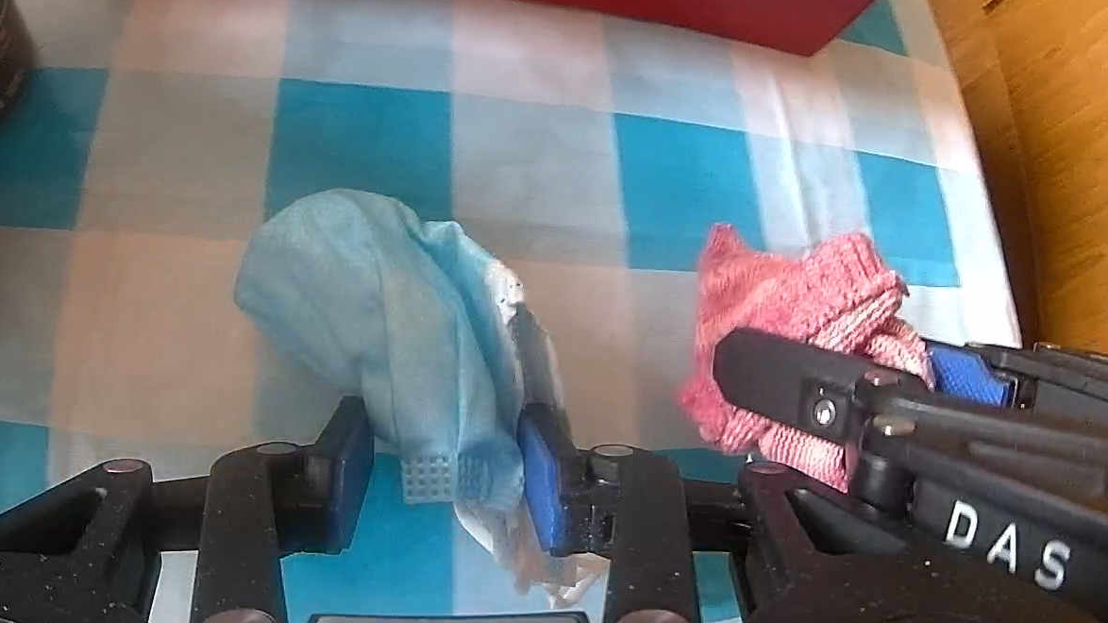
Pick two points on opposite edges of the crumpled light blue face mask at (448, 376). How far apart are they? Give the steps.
Physical size ≈ 3.9 cm
Edges: (376, 440), (521, 314)
Size in pixels = √((521 − 376)² + (440 − 314)²) = 192 px
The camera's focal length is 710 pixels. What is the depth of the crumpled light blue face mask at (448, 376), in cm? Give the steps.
Distance from the camera = focal length × physical size ÷ size in pixels = 710 × 3.9 ÷ 192 = 14.4 cm
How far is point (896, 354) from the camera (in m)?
0.13
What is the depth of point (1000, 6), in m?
0.54
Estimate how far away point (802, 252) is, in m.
0.23
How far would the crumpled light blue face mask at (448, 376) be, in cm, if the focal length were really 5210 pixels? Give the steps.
Distance from the camera = focal length × physical size ÷ size in pixels = 5210 × 3.9 ÷ 192 = 105.8 cm
